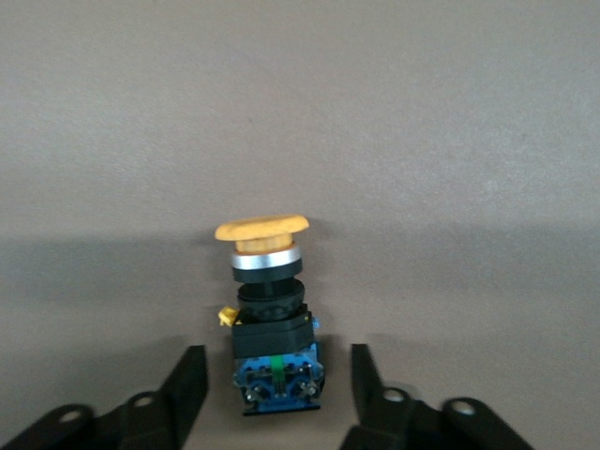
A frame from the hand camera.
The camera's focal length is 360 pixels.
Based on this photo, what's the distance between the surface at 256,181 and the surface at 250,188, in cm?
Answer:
It comes to 0.4 centimeters.
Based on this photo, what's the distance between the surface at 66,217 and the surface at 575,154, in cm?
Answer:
It comes to 24.4 centimeters.
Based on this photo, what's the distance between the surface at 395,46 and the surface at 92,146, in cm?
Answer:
It comes to 14.9 centimeters.
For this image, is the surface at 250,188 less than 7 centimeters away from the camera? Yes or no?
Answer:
No
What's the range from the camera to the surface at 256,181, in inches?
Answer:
I'd say 6.7 inches.
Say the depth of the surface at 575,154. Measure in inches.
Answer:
Looks like 6.7 inches.
